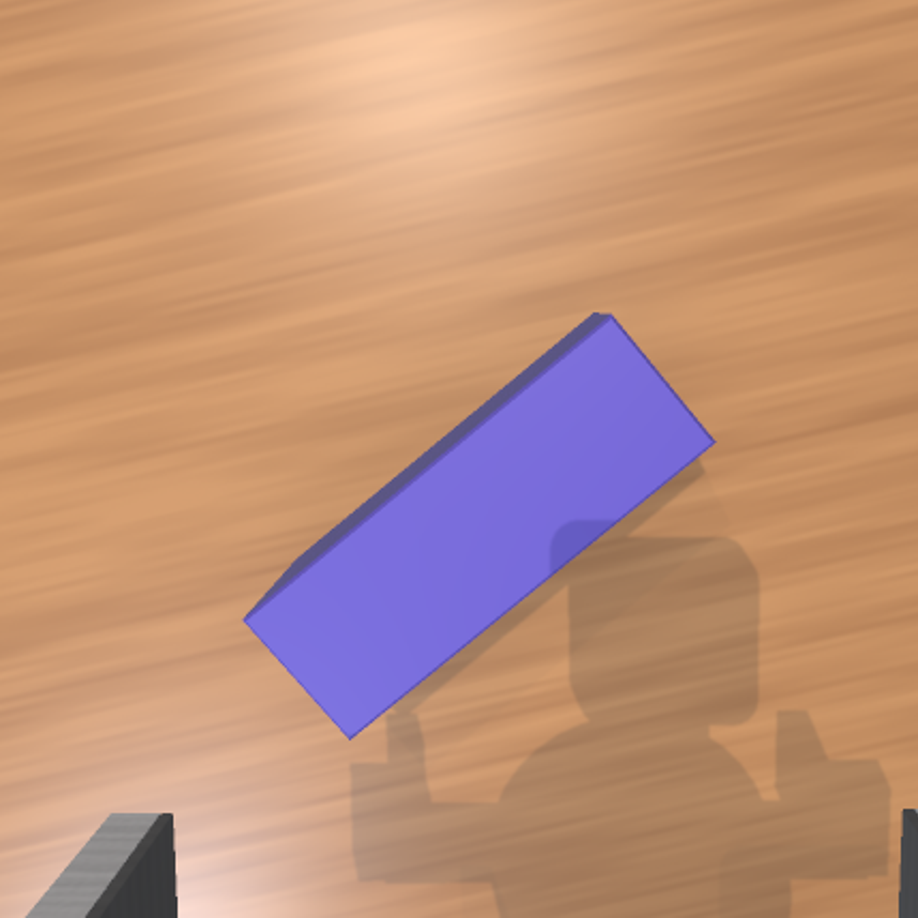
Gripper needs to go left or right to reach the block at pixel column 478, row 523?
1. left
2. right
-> 1.
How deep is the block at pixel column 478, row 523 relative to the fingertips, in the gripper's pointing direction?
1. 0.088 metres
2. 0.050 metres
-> 1.
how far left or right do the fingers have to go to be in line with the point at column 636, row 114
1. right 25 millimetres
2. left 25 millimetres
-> 1.
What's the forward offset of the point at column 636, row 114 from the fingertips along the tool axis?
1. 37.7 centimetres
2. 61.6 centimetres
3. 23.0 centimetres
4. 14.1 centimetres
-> 4.
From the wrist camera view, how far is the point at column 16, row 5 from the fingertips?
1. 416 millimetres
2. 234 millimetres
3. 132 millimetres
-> 2.
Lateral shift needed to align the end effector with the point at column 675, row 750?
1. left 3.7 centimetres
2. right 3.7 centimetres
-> 2.
